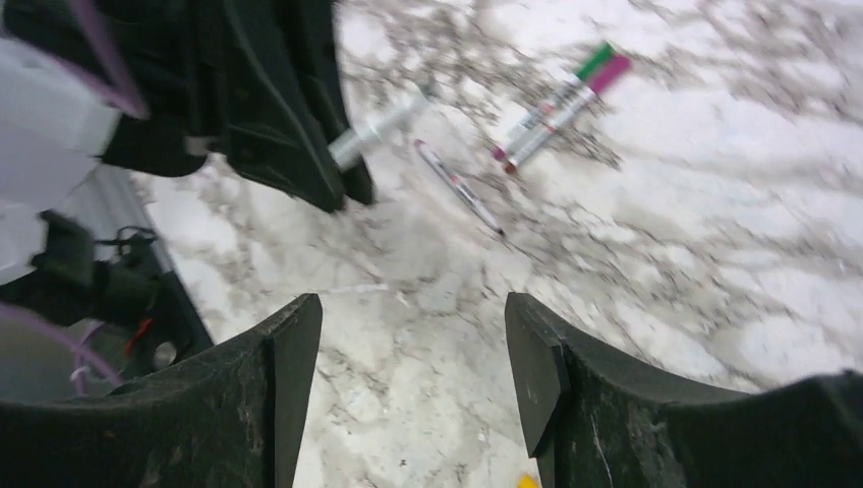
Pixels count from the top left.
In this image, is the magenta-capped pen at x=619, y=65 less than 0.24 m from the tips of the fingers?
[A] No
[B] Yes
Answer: A
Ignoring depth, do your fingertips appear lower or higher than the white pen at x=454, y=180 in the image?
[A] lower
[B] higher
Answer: A
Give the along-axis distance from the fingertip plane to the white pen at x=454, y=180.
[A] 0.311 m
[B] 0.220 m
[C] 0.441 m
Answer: B
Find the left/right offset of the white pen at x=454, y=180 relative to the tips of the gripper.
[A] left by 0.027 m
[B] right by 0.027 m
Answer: B
